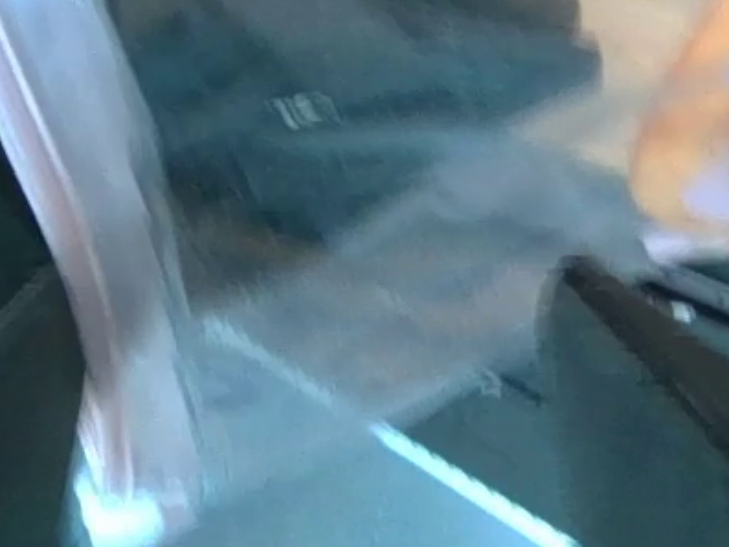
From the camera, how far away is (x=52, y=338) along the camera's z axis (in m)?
0.131

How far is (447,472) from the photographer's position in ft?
1.690

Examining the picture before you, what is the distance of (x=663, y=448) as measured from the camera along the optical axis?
103 mm

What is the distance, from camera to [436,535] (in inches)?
21.17

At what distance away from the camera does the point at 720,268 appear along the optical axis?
0.380 meters

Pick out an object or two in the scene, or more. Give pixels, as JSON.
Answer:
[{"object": "pink zip strip", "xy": [15, 61]}]

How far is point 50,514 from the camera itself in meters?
0.133
